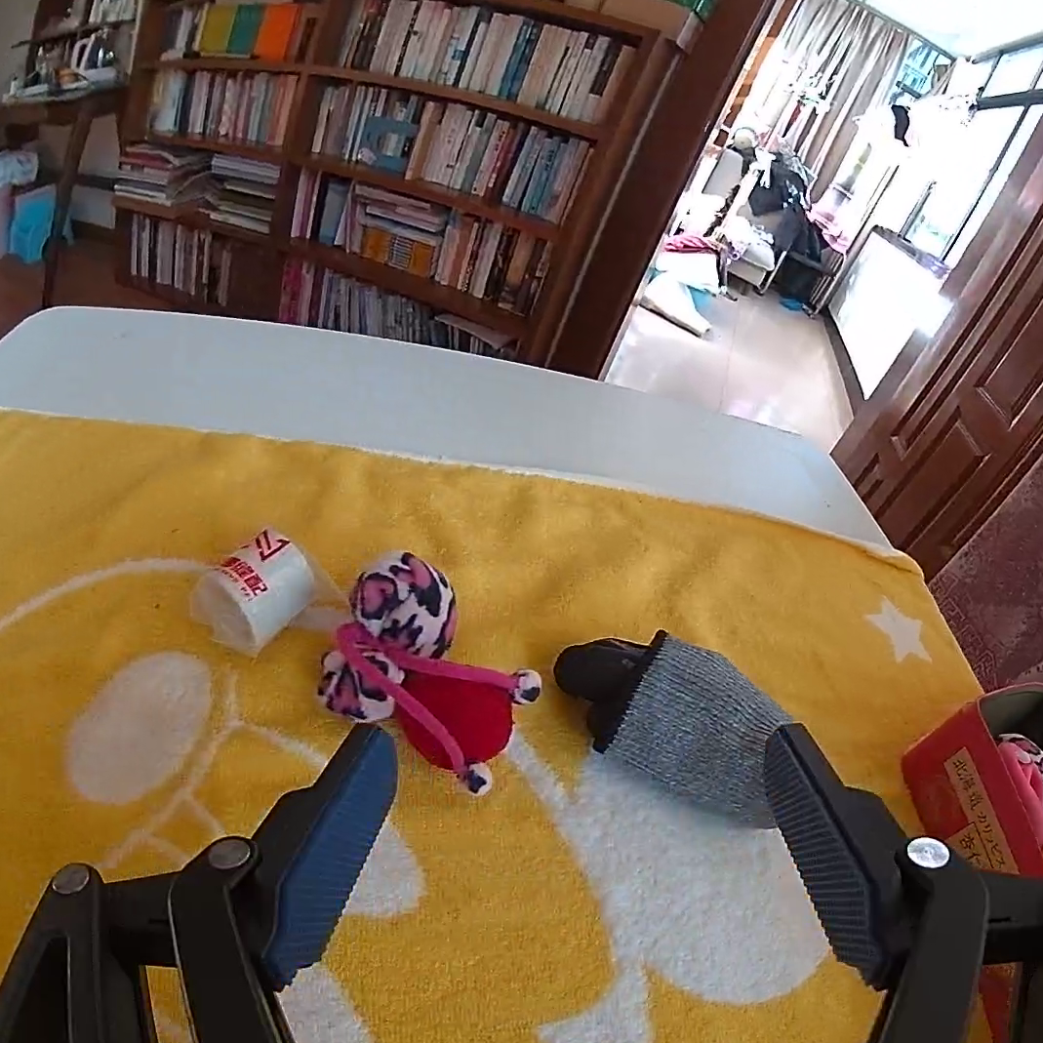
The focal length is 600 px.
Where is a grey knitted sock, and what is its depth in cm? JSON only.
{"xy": [697, 723], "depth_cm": 22.0}
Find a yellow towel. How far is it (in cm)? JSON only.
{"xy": [561, 961], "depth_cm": 17.5}
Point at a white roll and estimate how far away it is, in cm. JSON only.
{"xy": [247, 600], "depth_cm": 19.7}
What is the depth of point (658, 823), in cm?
22.8
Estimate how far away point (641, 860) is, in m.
0.214
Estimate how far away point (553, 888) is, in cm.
19.5
